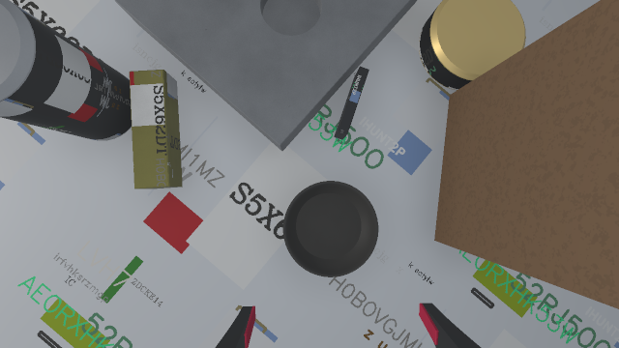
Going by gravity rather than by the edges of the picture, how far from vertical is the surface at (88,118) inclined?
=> 0 degrees
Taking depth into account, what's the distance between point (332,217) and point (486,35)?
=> 0.207 m
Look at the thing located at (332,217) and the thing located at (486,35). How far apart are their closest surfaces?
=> 0.130 m
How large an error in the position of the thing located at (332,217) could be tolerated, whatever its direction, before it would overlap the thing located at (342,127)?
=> 0.040 m
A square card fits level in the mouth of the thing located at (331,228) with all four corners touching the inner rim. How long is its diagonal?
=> 0.078 m
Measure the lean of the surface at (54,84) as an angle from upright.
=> 0 degrees
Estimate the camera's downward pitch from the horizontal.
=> 86 degrees
